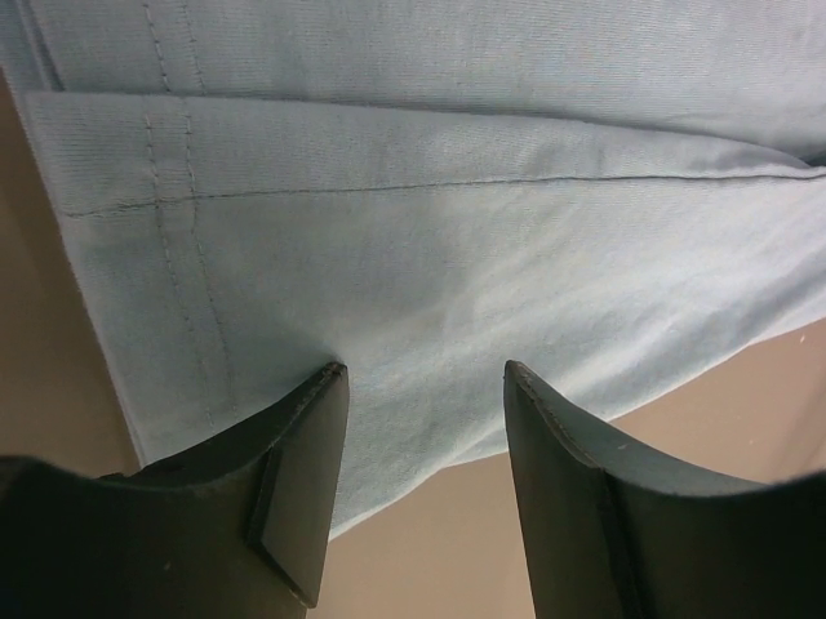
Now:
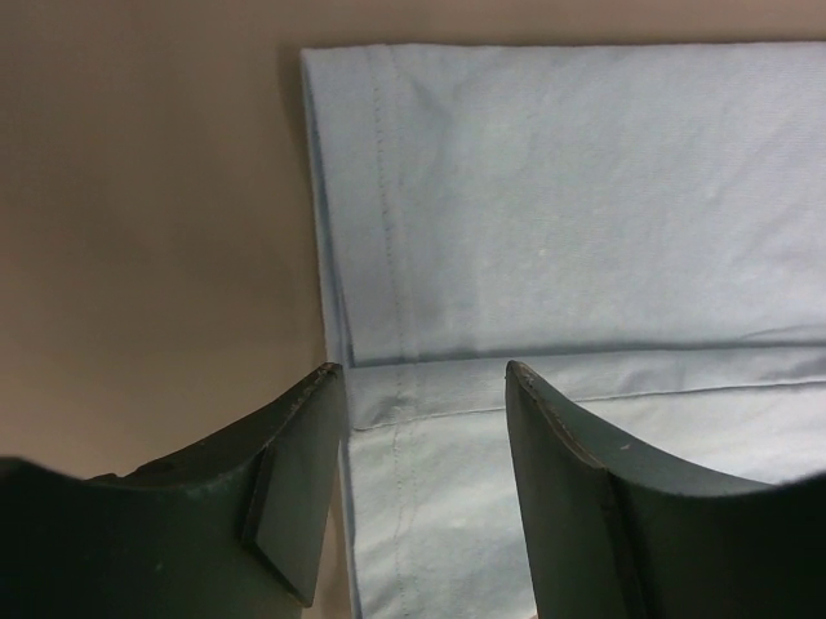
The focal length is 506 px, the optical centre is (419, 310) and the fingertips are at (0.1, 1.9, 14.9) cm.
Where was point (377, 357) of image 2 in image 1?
[115, 79]
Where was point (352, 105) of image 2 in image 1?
out of view
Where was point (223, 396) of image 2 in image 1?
out of view
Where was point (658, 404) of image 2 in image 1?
[573, 195]
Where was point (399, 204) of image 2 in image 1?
out of view
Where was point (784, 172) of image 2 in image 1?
out of view
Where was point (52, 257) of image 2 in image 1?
out of view
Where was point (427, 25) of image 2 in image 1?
out of view
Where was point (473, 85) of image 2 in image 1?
out of view
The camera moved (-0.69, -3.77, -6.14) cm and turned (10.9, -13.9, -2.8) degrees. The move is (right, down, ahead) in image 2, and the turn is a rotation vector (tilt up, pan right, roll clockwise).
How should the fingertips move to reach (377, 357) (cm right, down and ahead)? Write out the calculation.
In image 1: (115, 79)
Lens distortion: small
Corrected for the turn = (115, 79) rotated by (-10.9, 13.9, 2.8) degrees = (284, 194)
Parallax in y = 194 - 357 = -163 px
Pixels from centre = 194 - 310 = -116 px
Depth = (focal length · move down - pixels from centre · move ahead) / parallax = (506 · (-3.77) - (-116) · (-6.14)) / (-163) = (-1907.62 - 712.24) / (-163) = -2619.86 / (-163) = 16.1 cm
Right of the camera = (x - centre x) · depth / focal length = (377 - 419) · 16.1 / 506 = -1.3 cm
Down from the camera = (y - centre y) · depth / focal length = (357 - 310) · 16.1 / 506 = 1.5 cm
From the fingertips = (right, down, depth) - fingertips = (-1.3, 1.5, 16.1) - (0.1, 1.9, 14.9) = (-1.4, -0.4, 1.2) cm
Would closing now pinch that exact spot? maybe
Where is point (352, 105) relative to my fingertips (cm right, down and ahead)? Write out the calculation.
In image 1: out of view, so can't triangulate
Estimated depth ≈ 13.8 cm
Right of the camera = (x - centre x) · depth / focal length = (352 - 419) · 13.8 / 506 = -1.8 cm
Down from the camera = (y - centre y) · depth / focal length = (105 - 310) · 13.8 / 506 = -5.6 cm
From the fingertips = (right, down, depth) - fingertips = (-1.8, -5.6, 13.8) - (0.1, 1.9, 14.9) = (-1.9, -7.5, -1.1) cm
Would closing now pinch that exact spot? no
